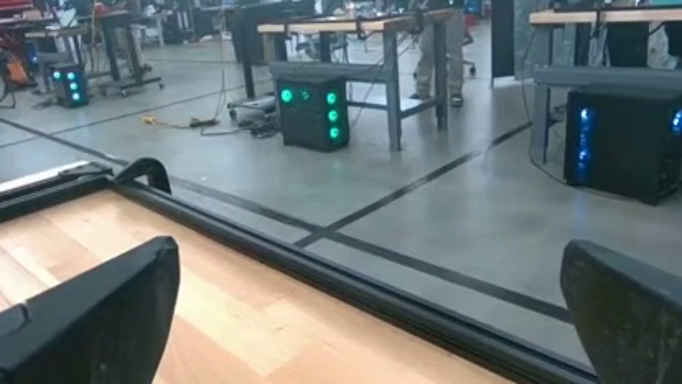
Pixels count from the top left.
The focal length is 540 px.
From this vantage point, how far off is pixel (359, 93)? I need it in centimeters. 405.7 cm
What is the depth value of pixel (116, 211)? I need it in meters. 0.671 m
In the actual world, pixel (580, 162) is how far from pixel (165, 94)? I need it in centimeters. 379.1 cm
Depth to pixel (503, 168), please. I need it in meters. 2.954 m
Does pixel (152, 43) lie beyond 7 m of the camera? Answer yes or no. No
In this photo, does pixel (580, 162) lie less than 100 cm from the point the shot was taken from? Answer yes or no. No
